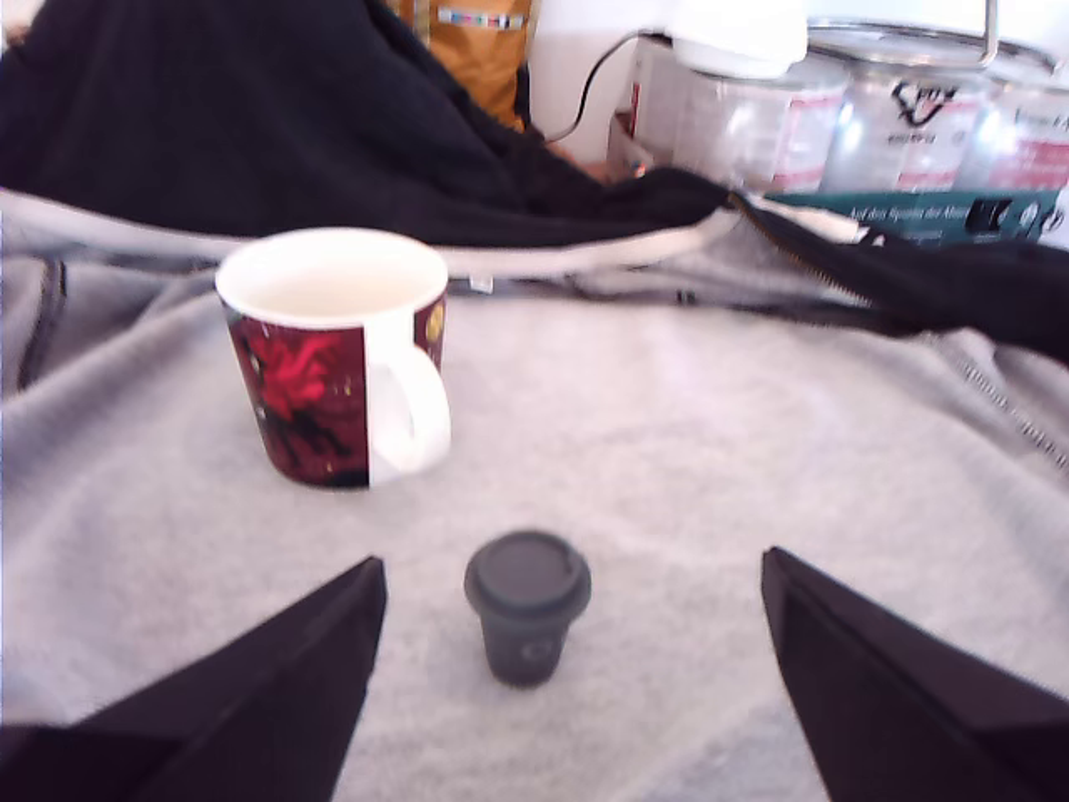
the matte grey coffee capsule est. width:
3.5cm
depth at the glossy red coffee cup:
24.5cm
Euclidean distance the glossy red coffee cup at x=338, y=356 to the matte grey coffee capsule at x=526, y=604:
10.0cm
